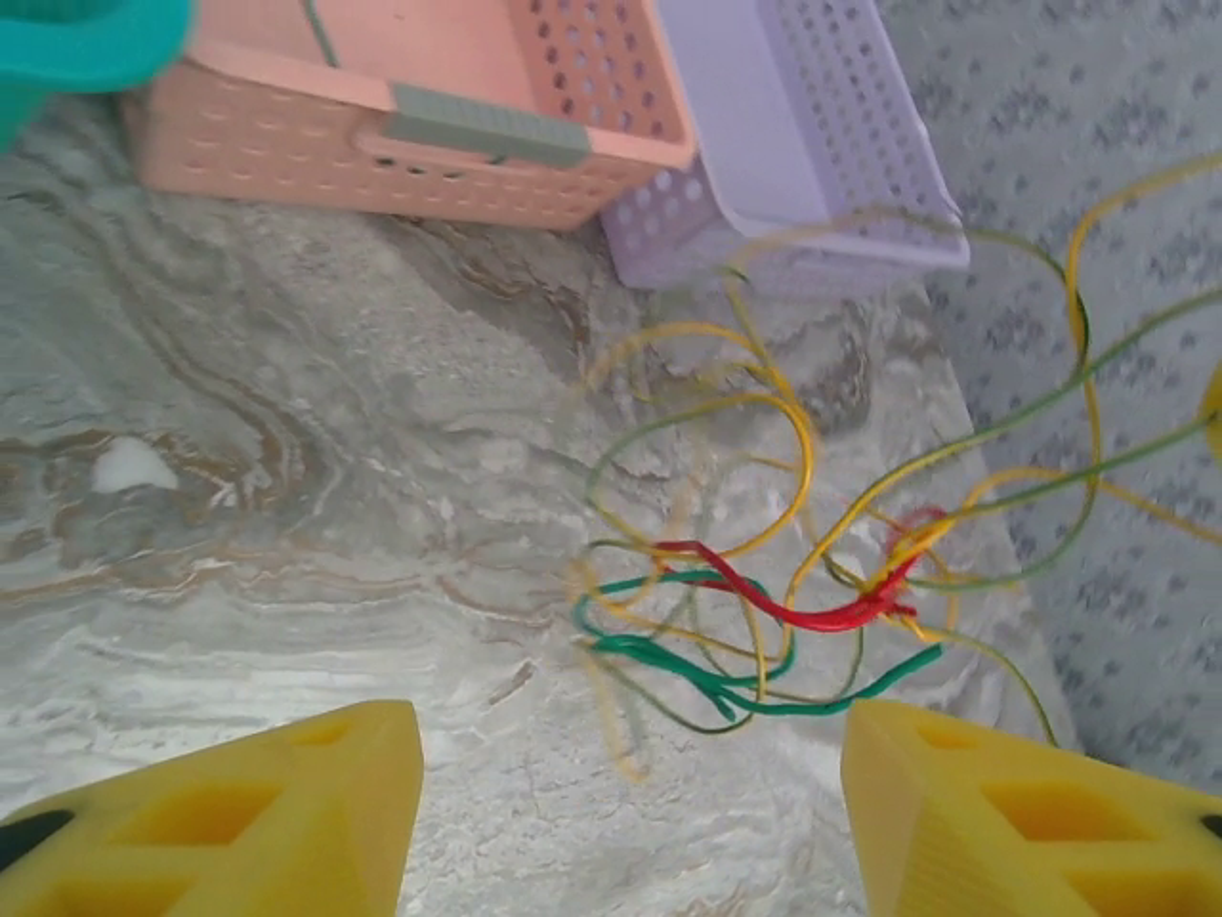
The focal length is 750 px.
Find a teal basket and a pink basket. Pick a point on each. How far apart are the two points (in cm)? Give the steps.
Teal basket: at (62, 46), depth ≈ 15.0 cm
Pink basket: at (516, 113), depth ≈ 25.6 cm
Offset across the image ≈ 8.5 cm
Depth offset = 25.6 - 15.0 = 10.6 cm
Straight-line distance = √(offset across the image² + depth offset²) = √(8.5² + 10.6²) = 13.6 cm
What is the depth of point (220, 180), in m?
0.257
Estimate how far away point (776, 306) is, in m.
0.478
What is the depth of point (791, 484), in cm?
43.3
